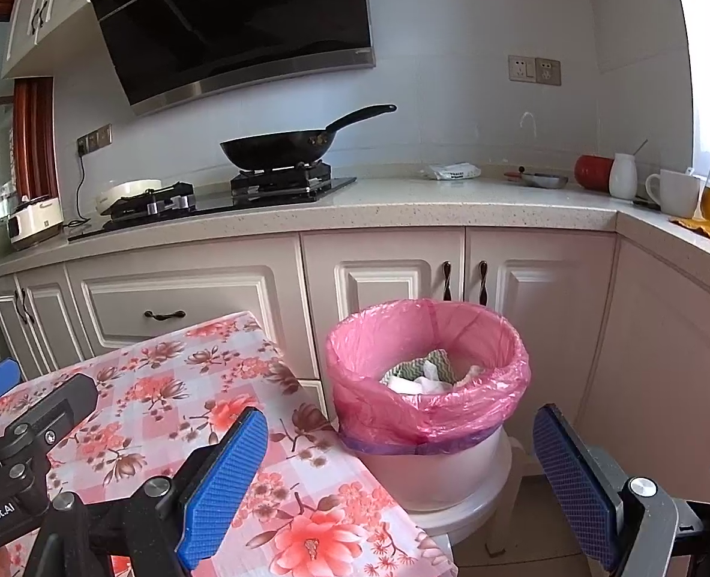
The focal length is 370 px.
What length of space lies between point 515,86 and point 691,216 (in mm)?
708

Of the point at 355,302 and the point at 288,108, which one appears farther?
the point at 288,108

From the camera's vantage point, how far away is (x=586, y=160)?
805 millimetres

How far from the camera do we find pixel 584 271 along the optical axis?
59.4cm

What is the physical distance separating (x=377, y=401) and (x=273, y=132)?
107.0 centimetres

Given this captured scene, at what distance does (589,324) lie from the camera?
0.630 meters

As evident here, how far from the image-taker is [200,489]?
75mm

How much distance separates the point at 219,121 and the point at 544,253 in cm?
113.5

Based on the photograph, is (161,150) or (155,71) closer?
(155,71)

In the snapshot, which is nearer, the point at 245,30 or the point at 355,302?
the point at 355,302

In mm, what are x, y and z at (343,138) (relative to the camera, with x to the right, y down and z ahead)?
(-46, -483, 1132)

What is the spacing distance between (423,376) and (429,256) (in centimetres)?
22.3

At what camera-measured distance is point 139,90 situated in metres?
1.027

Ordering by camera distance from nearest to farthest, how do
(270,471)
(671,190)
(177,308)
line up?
1. (270,471)
2. (671,190)
3. (177,308)

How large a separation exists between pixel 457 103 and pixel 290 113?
0.535m

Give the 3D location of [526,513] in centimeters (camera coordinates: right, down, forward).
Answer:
(45.9, 62.1, 80.6)

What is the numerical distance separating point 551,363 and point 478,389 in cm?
45.4

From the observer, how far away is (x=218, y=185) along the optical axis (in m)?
1.240

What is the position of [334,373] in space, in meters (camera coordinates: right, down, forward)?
(-0.023, 0.091, 0.392)

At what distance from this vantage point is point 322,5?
820 millimetres

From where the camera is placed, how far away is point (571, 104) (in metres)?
0.944

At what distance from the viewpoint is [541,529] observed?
2.435 feet

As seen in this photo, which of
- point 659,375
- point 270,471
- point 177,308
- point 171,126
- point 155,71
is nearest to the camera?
point 270,471
